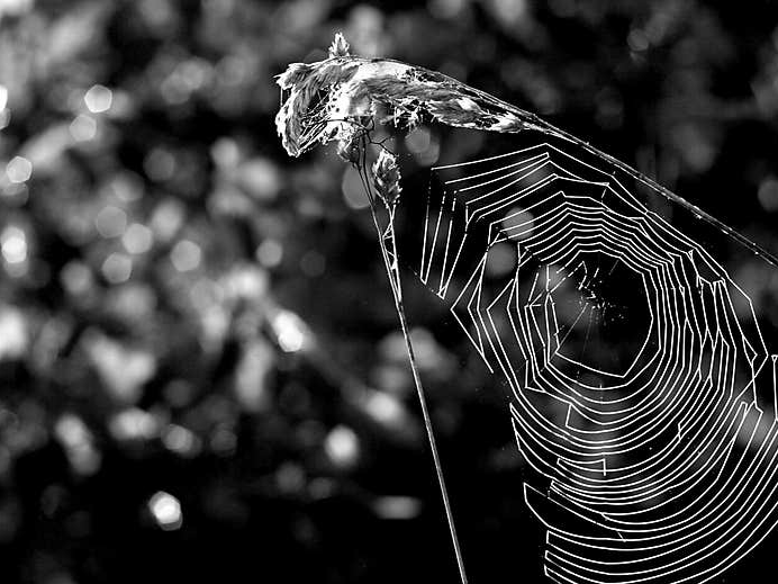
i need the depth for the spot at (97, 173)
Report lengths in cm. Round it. roughly 51 cm
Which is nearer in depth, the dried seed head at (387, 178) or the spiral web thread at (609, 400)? the dried seed head
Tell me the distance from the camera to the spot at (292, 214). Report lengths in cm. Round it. roughly 50 cm
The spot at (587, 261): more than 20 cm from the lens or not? yes
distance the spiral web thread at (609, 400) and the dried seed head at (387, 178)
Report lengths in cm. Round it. roughly 17 cm
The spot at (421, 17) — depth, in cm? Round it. roughly 49 cm
